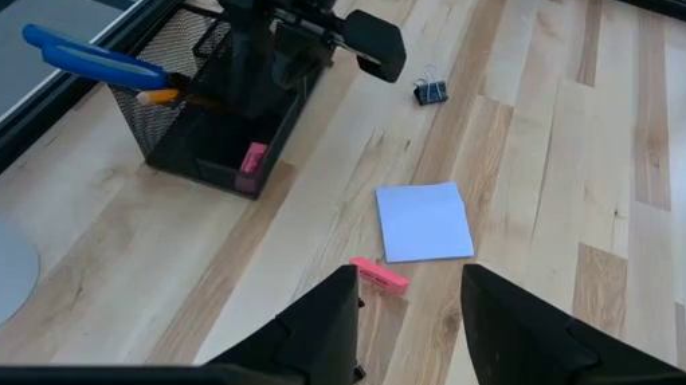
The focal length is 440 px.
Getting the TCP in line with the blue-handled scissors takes 18.4cm to the left and 5.6cm up.
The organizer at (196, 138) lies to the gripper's left.
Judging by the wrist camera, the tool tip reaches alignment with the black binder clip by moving up.
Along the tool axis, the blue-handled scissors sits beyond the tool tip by 16.5cm.
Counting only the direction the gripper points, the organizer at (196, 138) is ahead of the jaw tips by 28.9cm.
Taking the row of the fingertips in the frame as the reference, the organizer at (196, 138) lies above it.
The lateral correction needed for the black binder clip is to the right.
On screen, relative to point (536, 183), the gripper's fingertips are lower.
